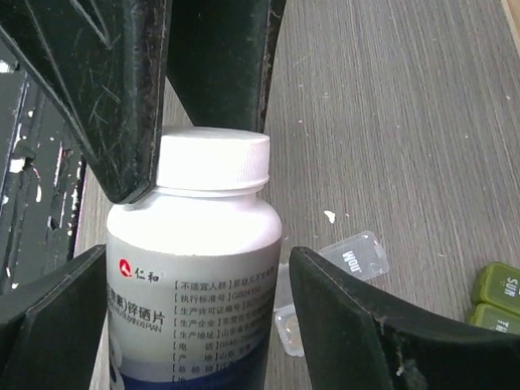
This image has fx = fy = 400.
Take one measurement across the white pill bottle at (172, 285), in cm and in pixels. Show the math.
Real size ≈ 4.5 cm
Endpoints: (108, 285), (275, 285)
Size in the image = 275 − 108 = 167 px
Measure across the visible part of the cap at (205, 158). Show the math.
Real size ≈ 2.8 cm
Endpoints: (159, 156), (267, 162)
Size in the image = √((267 − 159)² + (162 − 156)²) = 108 px
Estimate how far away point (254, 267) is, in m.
0.098
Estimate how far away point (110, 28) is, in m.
0.087
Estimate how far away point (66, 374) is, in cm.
10.4
